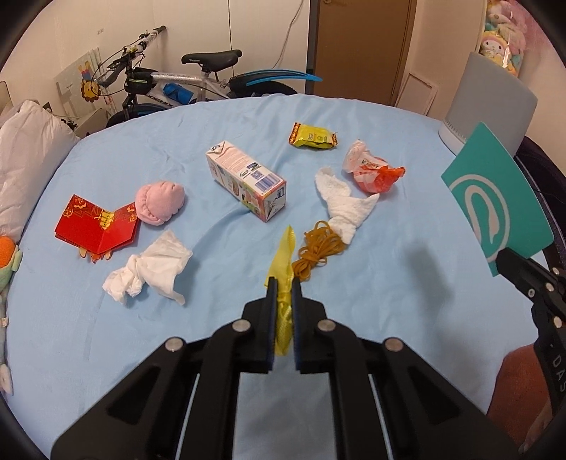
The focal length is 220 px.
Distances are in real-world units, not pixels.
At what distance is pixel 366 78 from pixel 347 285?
1.757 metres

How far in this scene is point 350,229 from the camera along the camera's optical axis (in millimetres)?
245

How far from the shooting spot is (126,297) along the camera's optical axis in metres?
0.196

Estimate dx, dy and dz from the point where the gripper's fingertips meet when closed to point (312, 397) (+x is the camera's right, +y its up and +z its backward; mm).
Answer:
(26, -118, -23)

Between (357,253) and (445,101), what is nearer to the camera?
(357,253)

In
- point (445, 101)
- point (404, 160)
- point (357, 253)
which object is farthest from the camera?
point (445, 101)

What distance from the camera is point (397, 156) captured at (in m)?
0.361

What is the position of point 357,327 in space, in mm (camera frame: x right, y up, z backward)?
(73, -98, -195)

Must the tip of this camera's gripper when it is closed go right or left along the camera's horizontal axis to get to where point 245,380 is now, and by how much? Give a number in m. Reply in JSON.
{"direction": "left", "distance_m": 0.036}

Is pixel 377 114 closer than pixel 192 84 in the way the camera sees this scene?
Yes

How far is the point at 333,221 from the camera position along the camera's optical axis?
24.8 centimetres

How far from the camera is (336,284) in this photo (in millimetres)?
222

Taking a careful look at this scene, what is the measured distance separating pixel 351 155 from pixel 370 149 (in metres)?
0.106

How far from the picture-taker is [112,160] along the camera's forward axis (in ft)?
1.228

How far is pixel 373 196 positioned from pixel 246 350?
24.1 cm

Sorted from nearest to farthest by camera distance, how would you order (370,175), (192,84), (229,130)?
1. (370,175)
2. (229,130)
3. (192,84)

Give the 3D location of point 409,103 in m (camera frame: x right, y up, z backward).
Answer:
(1.037, 1.043, -1.361)

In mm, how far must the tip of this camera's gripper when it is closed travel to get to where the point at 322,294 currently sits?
99

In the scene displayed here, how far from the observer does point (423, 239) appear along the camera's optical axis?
0.254 meters

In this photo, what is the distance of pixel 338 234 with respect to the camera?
0.236 meters

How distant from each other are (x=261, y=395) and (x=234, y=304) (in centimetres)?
9.6

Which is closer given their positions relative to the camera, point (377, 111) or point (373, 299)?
point (373, 299)

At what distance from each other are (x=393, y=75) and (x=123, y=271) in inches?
81.46

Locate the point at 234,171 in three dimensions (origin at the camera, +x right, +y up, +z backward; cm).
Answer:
(-5.9, 6.9, -24.8)

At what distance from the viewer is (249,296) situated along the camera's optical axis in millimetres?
213

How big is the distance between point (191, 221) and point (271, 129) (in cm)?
24.8

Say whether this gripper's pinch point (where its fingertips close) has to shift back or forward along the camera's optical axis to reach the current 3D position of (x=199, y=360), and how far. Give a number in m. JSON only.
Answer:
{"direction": "back", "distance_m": 0.065}
